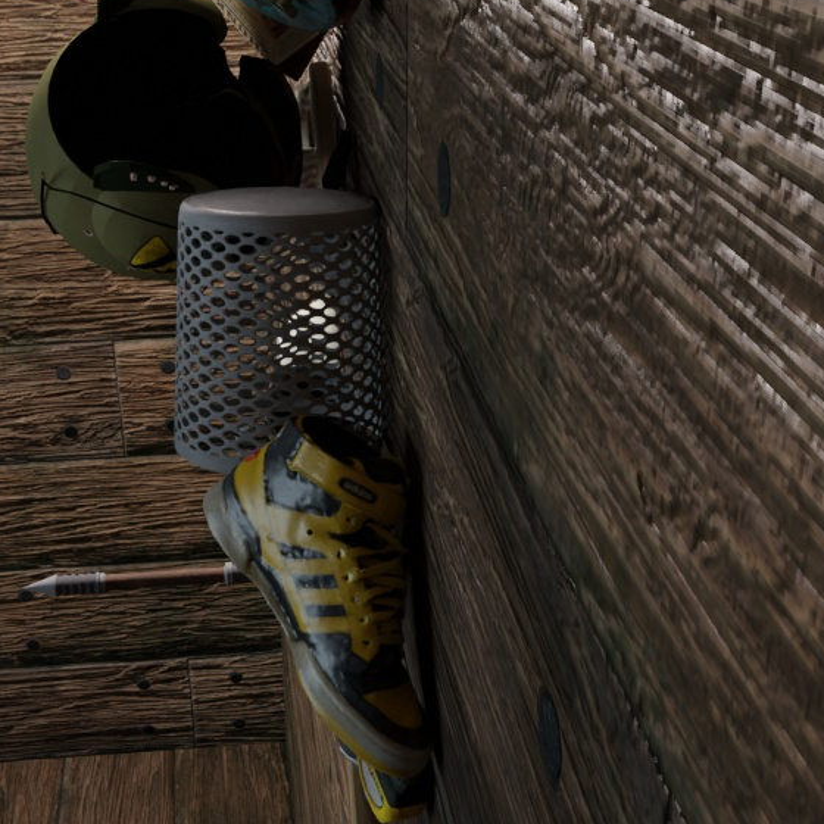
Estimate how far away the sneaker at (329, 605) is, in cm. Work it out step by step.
Edges: (246, 457), (429, 764)
Real size across the view ≈ 22.8 cm
Size in the image = √((429 − 246)² + (764 − 457)²) = 357 px
Focal length ≈ 1350 px
Distance = focal length × real size ÷ size in the image = 1350 × 22.8 ÷ 357 = 86.2 cm
